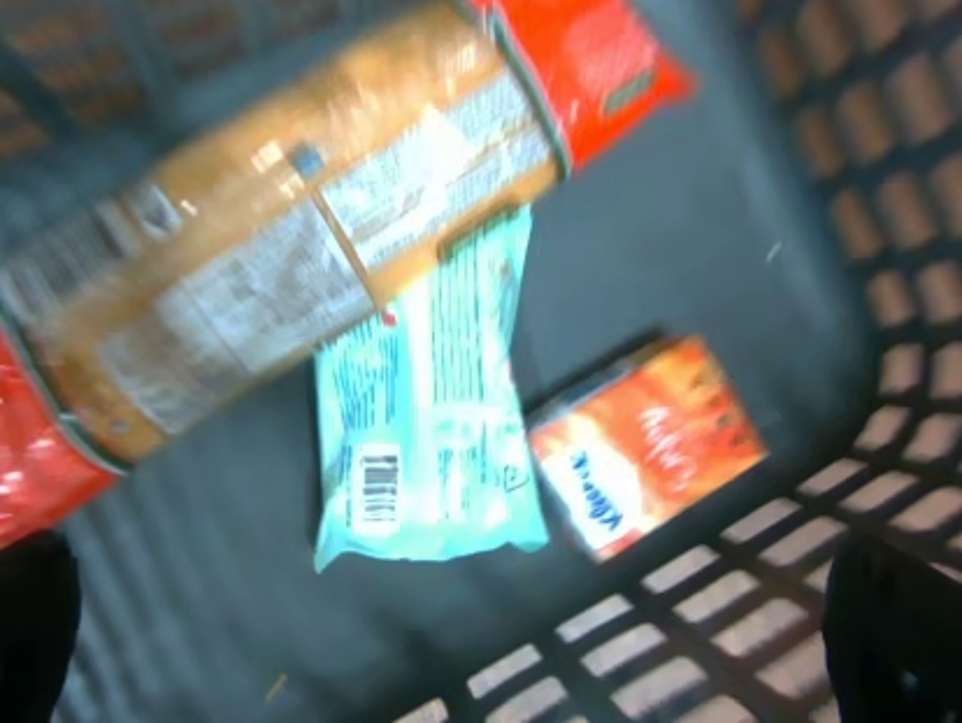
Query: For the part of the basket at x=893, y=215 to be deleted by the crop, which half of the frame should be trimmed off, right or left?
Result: Right.
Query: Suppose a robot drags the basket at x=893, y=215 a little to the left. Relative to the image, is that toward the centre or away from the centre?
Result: Toward the centre.
